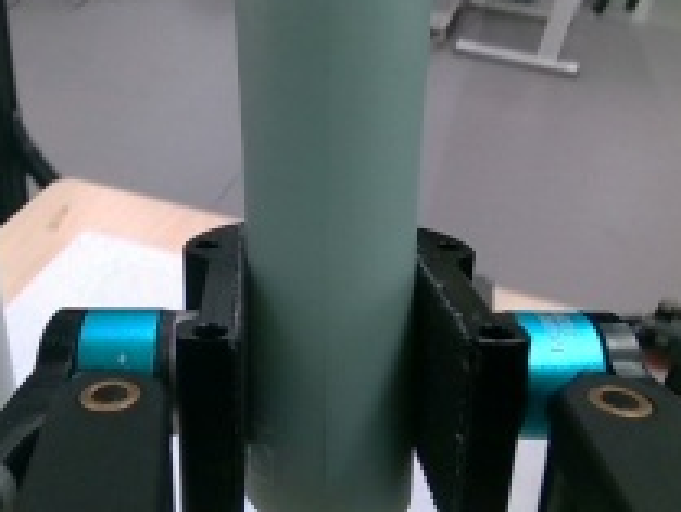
> How far is the surface at (516, 40) from me, looking through this camera?
3.36 m
> Work out whether the surface at (180, 226) or the surface at (138, 79) is the more distant one.
the surface at (138, 79)
> Who is nearer to the camera, the surface at (633, 1) or the surface at (461, 66)?
the surface at (461, 66)
> Estimate how far from the lens the surface at (154, 63) is.
2.58 m
